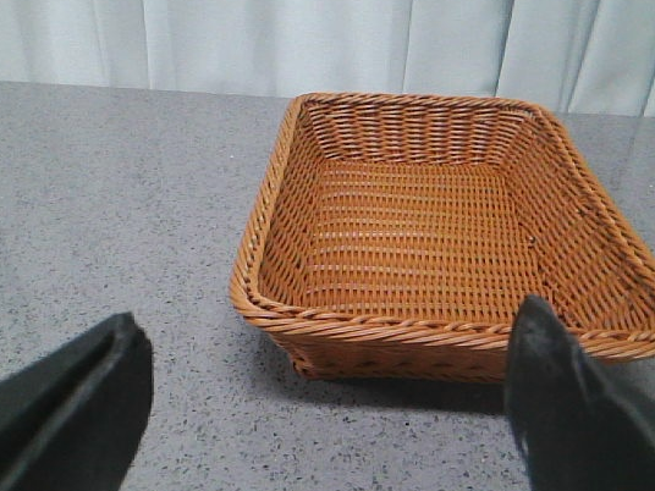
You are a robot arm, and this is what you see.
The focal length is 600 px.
The distance from the camera to the surface at column 439, row 476 is 30.2cm.
The range from the camera to the surface at column 6, row 252 is 45.6cm.
Seen from the camera, the surface at column 364, row 266 lies at a depth of 43.7cm.
